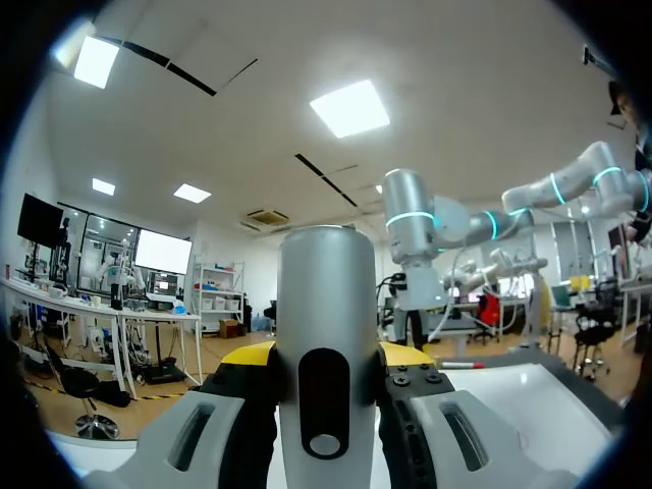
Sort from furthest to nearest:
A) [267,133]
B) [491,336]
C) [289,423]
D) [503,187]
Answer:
[491,336], [503,187], [267,133], [289,423]

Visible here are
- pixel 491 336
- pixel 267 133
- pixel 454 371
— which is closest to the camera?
pixel 454 371

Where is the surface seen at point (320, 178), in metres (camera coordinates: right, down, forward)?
(-0.156, -1.064, 2.992)

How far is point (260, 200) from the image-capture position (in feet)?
11.72

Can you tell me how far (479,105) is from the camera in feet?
4.46

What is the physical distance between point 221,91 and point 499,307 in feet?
17.41

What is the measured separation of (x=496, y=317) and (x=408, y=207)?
3.99m

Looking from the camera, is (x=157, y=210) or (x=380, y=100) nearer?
(x=380, y=100)

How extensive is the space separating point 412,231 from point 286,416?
1.171 ft

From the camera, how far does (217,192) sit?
3162 mm

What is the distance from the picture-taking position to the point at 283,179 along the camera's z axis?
2.99 m

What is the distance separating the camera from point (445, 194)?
3.17 metres

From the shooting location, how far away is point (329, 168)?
273.6 cm

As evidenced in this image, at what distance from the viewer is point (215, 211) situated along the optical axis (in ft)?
12.74

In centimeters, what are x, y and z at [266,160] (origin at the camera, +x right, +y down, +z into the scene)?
(-83.3, -118.3, 251.0)

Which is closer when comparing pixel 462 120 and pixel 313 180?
pixel 462 120

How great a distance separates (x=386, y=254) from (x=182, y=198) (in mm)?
4558

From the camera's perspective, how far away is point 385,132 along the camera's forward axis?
2.03m

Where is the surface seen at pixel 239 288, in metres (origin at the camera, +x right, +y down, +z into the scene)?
(-2.194, 0.878, 4.816)

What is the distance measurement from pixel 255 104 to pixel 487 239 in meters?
2.10

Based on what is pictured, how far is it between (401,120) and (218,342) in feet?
14.36

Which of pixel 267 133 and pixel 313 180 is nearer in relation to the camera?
pixel 267 133

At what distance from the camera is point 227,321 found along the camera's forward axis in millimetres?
3916
